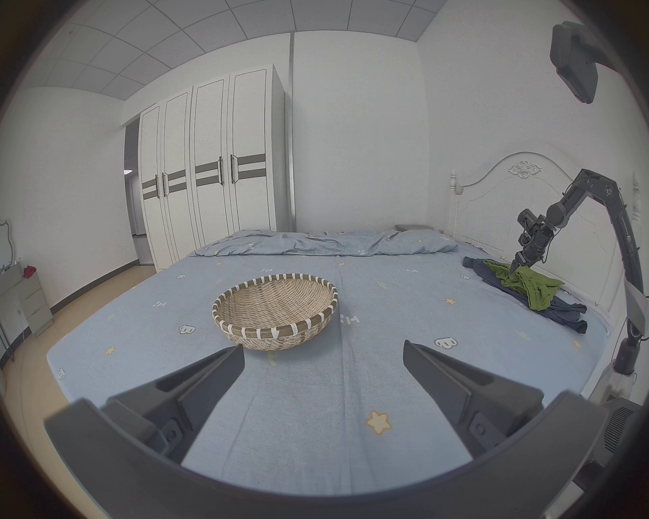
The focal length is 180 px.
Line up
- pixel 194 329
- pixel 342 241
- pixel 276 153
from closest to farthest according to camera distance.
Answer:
pixel 194 329, pixel 342 241, pixel 276 153

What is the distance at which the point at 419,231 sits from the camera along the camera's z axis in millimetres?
1088

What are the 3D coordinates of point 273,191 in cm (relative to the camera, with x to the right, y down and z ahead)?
(-41.3, -54.7, 132.3)

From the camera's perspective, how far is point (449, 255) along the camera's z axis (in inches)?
33.71

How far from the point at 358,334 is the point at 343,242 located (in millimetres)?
640

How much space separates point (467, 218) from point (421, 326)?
1.26 m

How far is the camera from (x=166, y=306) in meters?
0.43

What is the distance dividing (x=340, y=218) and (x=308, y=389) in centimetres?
180.1

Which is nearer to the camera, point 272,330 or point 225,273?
point 272,330

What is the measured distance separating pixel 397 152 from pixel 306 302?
195.3 centimetres

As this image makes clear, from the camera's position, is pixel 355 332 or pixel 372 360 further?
pixel 355 332

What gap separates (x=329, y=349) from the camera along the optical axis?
32.6 centimetres

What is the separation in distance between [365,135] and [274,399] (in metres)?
2.14

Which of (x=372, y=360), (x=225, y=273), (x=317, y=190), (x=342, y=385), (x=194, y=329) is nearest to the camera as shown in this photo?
(x=342, y=385)

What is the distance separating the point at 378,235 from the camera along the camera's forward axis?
3.376ft

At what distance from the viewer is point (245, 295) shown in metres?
0.46

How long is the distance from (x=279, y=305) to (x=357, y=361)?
0.864ft

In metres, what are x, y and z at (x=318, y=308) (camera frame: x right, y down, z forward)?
(-0.016, 0.120, 0.423)

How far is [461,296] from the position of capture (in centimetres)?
48.3

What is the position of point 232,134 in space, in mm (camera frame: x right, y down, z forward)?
(-761, -1032, 1148)

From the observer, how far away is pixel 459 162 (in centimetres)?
113.9

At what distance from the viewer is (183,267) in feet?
2.51

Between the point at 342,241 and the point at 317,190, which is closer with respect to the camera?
the point at 342,241
